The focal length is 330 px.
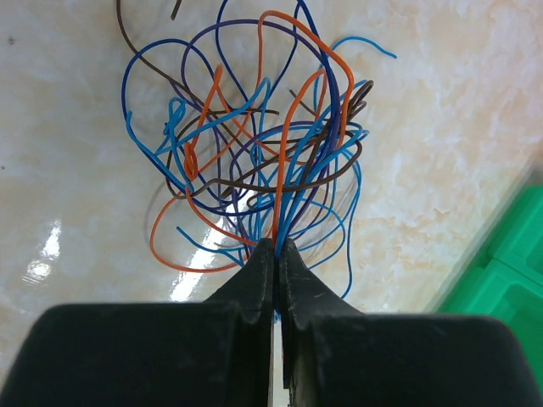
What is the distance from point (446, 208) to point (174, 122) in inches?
11.20

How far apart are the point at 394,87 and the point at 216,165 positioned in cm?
15.9

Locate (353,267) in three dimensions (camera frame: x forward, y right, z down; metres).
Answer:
(0.305, 0.071, 0.058)

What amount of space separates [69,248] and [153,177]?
64mm

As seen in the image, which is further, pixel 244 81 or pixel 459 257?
pixel 459 257

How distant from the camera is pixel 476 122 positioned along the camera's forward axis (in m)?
0.326

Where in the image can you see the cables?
(263, 144)

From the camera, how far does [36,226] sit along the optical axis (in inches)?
7.18

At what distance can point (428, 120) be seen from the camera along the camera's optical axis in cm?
29.5

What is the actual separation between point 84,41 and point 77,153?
0.059 metres

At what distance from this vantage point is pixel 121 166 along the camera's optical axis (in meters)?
0.193

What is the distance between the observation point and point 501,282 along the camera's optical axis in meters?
0.356

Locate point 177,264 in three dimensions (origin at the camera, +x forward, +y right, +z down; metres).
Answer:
(0.227, -0.067, 0.042)

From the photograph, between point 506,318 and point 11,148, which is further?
point 506,318

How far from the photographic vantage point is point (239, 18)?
199 mm

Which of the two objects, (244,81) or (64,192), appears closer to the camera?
(64,192)

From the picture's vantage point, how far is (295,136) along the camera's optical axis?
238 millimetres

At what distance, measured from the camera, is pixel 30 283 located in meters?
0.189
